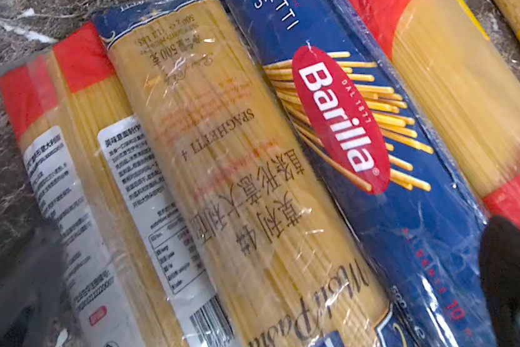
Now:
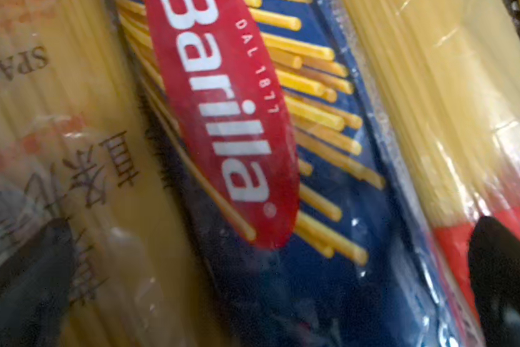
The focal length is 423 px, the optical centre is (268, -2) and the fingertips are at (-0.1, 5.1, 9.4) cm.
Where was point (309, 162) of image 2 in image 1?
[391, 143]
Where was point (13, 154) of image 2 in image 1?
[249, 158]
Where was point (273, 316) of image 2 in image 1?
[387, 229]
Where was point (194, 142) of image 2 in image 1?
[330, 145]
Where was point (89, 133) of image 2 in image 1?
[278, 147]
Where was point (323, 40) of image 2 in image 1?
[386, 83]
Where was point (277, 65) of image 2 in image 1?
[366, 99]
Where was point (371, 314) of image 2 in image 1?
[437, 214]
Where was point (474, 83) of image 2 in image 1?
[482, 101]
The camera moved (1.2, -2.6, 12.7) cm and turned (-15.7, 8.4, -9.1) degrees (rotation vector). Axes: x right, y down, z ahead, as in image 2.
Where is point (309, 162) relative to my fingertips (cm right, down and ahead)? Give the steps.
Match in image 1: (391, 143)
Lens distortion: small
With the camera's turn undone = (391, 143) rotated by (15.7, -8.4, 9.1) degrees = (308, 31)
Disparity in y = 31 - 162 = -131 px
Pixels from centre = 31 - (-2) = 33 px
Depth = (focal length * move down - pixels from centre * move ahead) / disparity = (423 * (-2.6) - 33 * 12.7) / (-131) = (-1099.8 - 419.1) / (-131) = -1518.9 / (-131) = 11.6 cm
Right of the camera ~ 1.1 cm
Down from the camera ~ 4.2 cm
From the fingertips = (right, down, depth) - fingertips = (1.1, 4.2, 11.6) - (-0.1, 5.1, 9.4) = (1.2, -0.9, 2.2) cm
If I closed now, would that point be between the fingertips? no
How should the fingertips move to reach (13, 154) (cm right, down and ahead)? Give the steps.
Match in image 1: (249, 158)
Lens distortion: small
With the camera's turn undone = (249, 158) rotated by (15.7, -8.4, 9.1) degrees = (174, 28)
Disparity in x = 174 - 13 = 161 px
Pixels from centre = 174 - 268 = -94 px
Depth = (focal length * move right - pixels from centre * move ahead) / disparity = (423 * 1.2 - (-94) * 12.7) / 161 = (507.6 - (-1193.8)) / 161 = 1701.4 / 161 = 10.6 cm
Right of the camera ~ -6.4 cm
Down from the camera ~ 3.7 cm
From the fingertips = (right, down, depth) - fingertips = (-6.4, 3.7, 10.6) - (-0.1, 5.1, 9.4) = (-6.3, -1.4, 1.2) cm
If I closed now, would that point be between the fingertips? no
